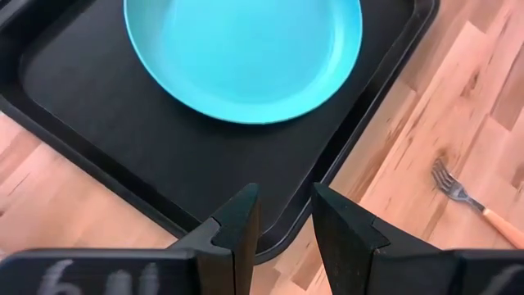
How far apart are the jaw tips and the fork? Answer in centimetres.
31.9cm
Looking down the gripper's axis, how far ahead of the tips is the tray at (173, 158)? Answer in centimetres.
16.2cm
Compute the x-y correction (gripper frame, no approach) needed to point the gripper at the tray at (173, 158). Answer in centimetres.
left 10.5cm; down 4.8cm
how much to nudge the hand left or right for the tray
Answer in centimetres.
left 10.5cm
